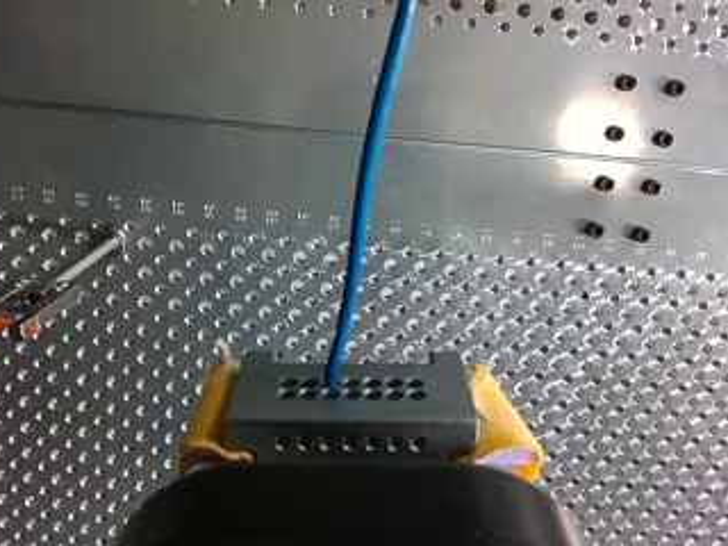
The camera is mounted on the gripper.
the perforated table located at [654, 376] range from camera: 47.9cm
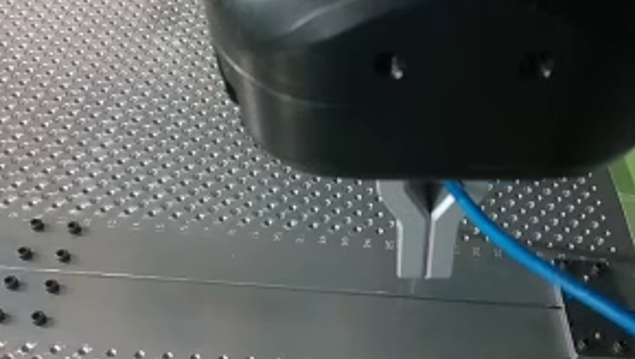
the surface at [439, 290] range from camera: 55.5cm
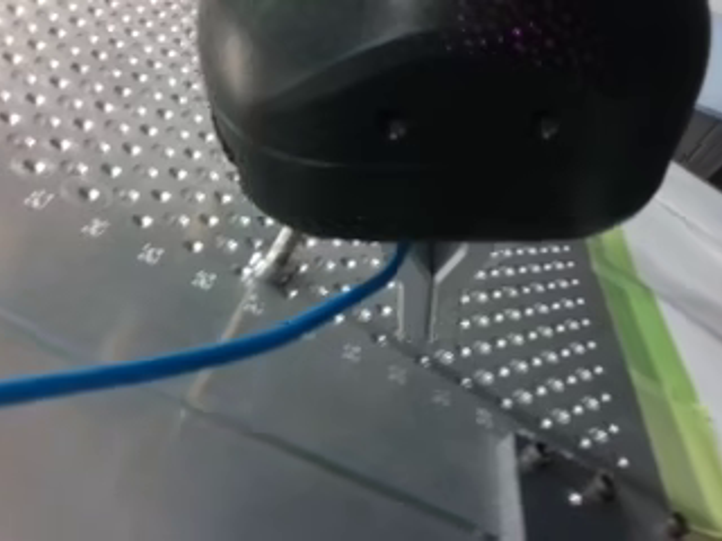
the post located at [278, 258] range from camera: 26.4cm
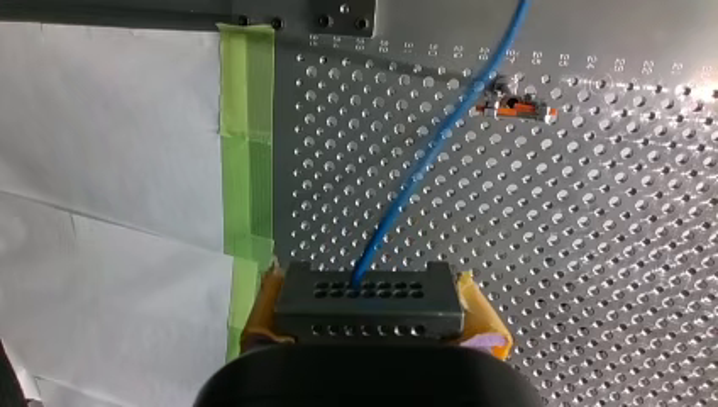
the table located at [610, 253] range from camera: 42.8cm
